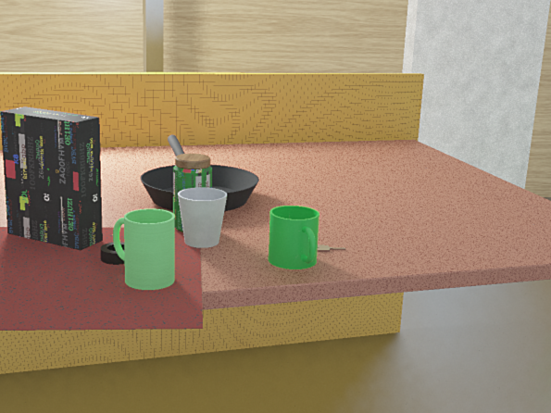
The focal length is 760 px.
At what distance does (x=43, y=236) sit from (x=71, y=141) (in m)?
0.183

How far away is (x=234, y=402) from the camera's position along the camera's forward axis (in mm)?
1979

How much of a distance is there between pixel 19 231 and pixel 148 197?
0.320m

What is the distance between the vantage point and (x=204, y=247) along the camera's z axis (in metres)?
1.278

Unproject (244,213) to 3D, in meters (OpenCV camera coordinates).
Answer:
(-0.061, 0.013, 1.475)

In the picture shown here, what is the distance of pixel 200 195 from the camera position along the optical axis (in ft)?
4.325

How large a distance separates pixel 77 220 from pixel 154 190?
25.5 centimetres

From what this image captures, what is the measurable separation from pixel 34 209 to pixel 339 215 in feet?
1.871

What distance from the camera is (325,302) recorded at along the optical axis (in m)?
2.302

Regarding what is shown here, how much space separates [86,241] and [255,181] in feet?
1.399

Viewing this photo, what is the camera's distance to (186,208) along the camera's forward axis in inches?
49.43

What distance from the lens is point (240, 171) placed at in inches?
63.96

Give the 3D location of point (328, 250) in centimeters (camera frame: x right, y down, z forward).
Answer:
(8.9, 7.4, 128.6)

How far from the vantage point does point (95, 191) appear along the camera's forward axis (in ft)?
4.106

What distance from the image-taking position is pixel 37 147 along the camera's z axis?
122.7 centimetres

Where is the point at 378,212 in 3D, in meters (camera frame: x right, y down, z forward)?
(0.204, 0.012, 1.517)

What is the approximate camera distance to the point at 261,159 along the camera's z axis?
1.911m
